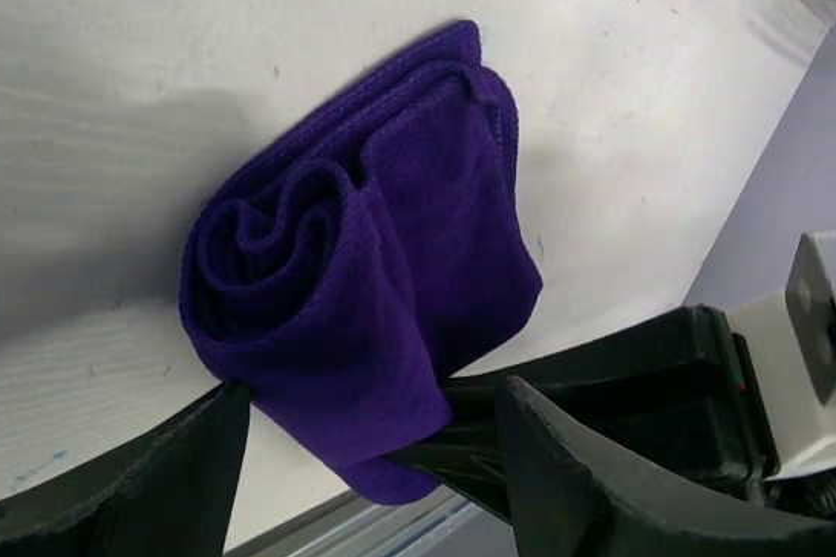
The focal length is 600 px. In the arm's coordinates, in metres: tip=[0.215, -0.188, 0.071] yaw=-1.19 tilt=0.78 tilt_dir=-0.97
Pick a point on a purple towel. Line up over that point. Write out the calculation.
Purple towel: pixel (357, 263)
Going straight down, the gripper lands at: (348, 361)
Error right in the image ≈ 0.008 m
Error up in the image ≈ 0.025 m
Image right, in the arm's axes = (cos(yaw), sin(yaw)) = (cos(-1.19), sin(-1.19)) = (0.372, -0.928)
Image up, in the arm's axes = (-sin(yaw), cos(yaw)) = (0.928, 0.372)
Move = error right × image right + error up × image up = 0.008 × (0.372, -0.928) + 0.025 × (0.928, 0.372) = (0.026, 0.002) m
New position = tip + move = (0.215, -0.188) + (0.026, 0.002) = (0.241, -0.186) m
Length of the move = √(0.026² + 0.002²) = 0.026 m
Already lined up (within 0.02 m)? 0.026 ≥ 0.02, so no
